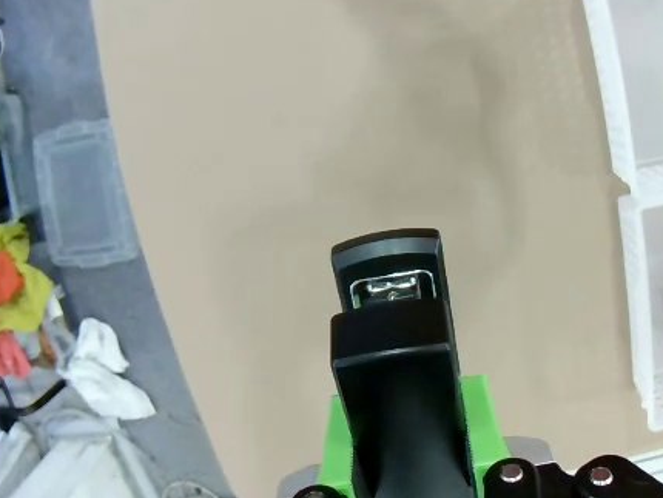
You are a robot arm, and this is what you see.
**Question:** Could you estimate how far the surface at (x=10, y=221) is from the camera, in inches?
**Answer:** It's about 56.0 inches away.

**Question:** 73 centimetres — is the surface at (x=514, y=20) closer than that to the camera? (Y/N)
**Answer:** Y

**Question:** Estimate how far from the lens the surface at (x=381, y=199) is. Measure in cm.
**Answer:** 47.8 centimetres from the camera.

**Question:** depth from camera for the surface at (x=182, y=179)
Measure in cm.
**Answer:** Estimated at 50.0 centimetres.

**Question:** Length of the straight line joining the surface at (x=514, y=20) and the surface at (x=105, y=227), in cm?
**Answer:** About 134.7 centimetres.

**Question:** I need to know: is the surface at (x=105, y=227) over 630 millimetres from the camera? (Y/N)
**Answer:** Y

